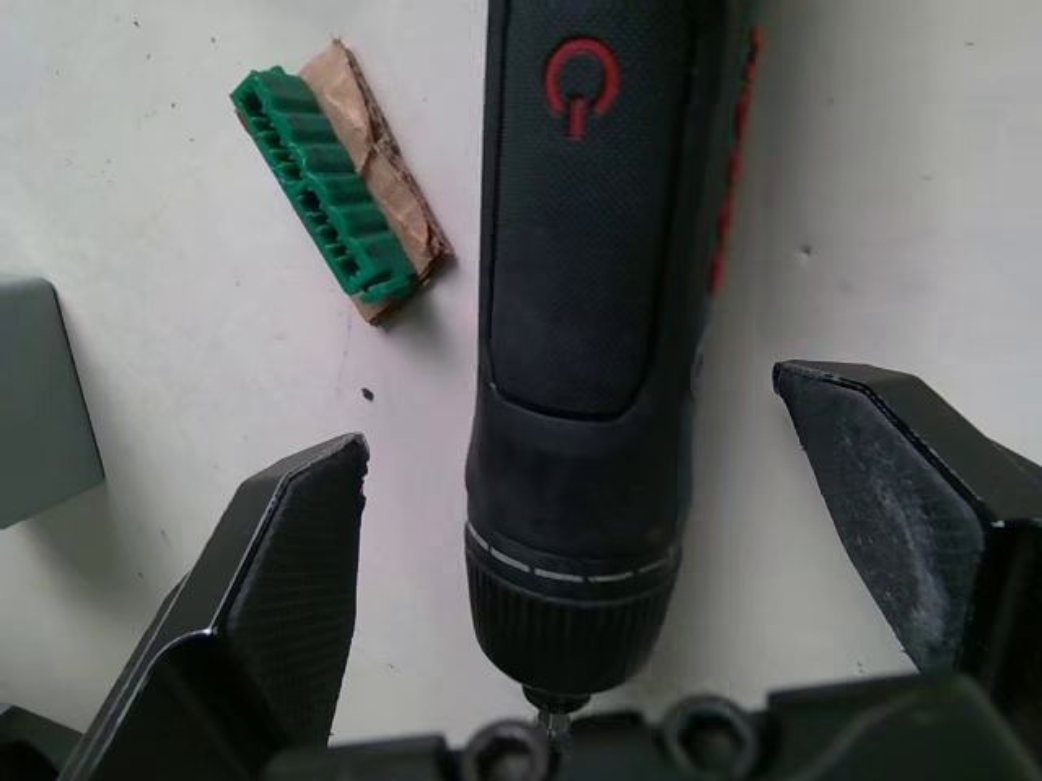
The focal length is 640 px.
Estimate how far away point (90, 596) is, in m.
0.218
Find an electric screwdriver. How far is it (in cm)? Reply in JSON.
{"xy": [616, 101], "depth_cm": 7.3}
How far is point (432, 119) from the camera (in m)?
0.113
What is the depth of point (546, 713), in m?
0.110
